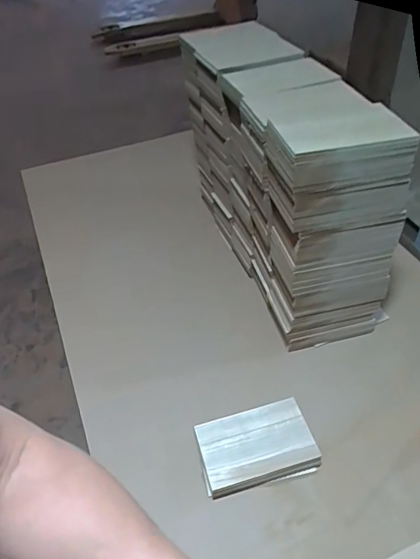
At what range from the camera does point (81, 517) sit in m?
0.341

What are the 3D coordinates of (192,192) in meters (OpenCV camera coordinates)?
(-0.046, -0.228, 1.210)

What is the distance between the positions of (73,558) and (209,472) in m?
0.332

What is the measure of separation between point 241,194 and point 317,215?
0.291 metres

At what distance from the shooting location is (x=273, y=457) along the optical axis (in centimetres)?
65.2

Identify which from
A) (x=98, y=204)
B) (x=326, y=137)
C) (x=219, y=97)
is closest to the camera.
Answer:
(x=326, y=137)

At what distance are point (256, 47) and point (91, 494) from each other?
0.790m

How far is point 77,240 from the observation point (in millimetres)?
1598

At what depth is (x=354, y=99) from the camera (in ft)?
2.145

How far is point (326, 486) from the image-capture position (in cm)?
66.0

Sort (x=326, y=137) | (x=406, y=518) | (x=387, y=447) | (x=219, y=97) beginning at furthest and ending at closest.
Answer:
(x=219, y=97) > (x=387, y=447) > (x=406, y=518) > (x=326, y=137)

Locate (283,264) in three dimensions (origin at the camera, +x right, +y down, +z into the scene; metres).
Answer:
(0.115, -0.024, 0.722)

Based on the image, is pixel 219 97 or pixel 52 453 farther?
pixel 219 97

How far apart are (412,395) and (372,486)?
0.168 m

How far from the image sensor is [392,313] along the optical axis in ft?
2.854

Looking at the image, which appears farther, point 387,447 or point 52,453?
point 387,447

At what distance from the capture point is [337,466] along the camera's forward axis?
0.682 metres

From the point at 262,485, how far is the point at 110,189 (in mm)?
1034

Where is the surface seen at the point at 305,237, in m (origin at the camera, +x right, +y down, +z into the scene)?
(0.132, -0.058, 0.636)

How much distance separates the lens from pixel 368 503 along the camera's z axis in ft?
2.120

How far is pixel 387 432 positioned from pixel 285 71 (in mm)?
587

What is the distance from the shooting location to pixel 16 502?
1.069 feet
